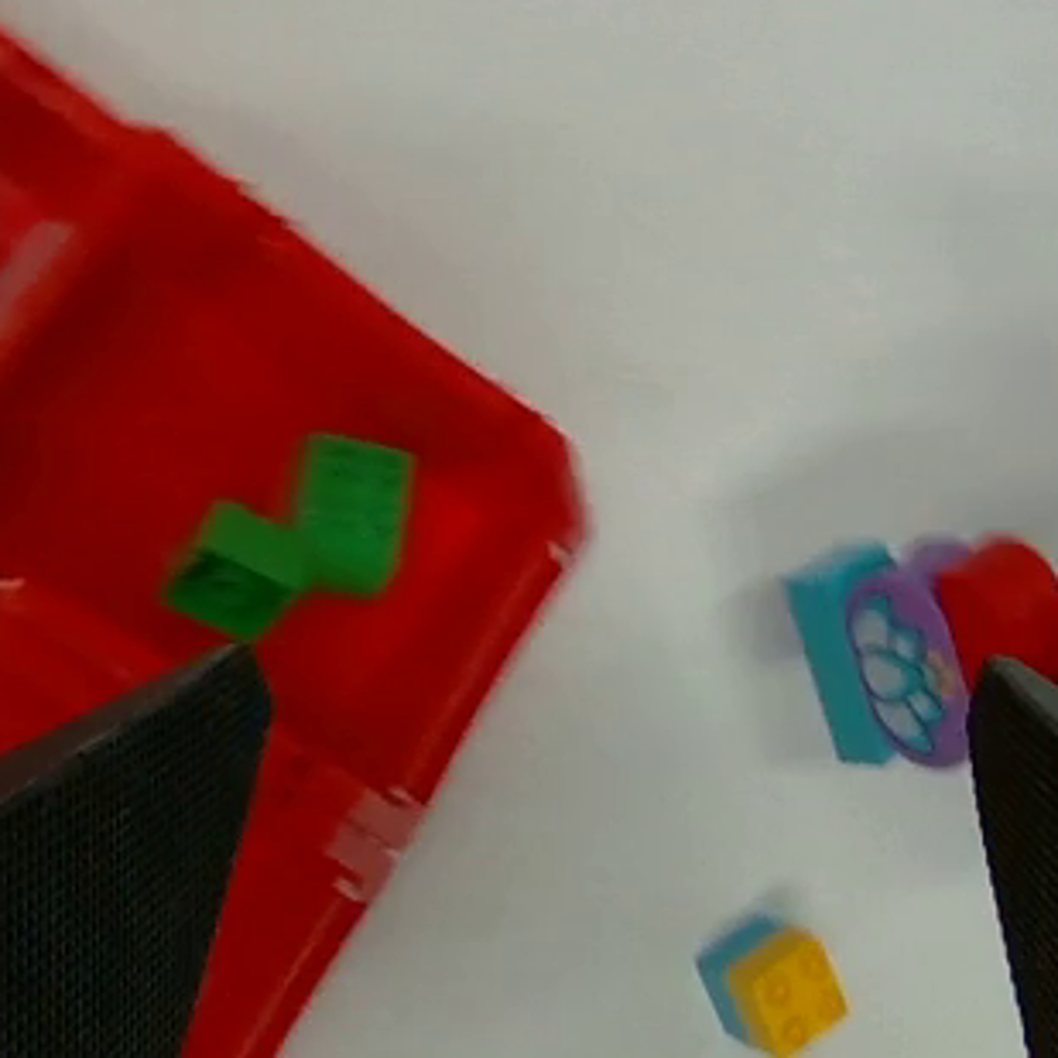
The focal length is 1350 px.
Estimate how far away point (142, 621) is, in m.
0.397
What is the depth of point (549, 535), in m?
0.423
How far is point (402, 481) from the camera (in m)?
0.415
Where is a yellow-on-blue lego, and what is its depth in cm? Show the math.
Location: (775, 987)
Edge pixels: (742, 922), (804, 1048)
Apparent size = sqrt((804 - 742)^2 + (1048 - 922)^2) = 140 px
Physical size: about 4.8 cm
Distance = focal length * physical size / apparent size = 1350 * 4.8 / 140 = 46.3 cm
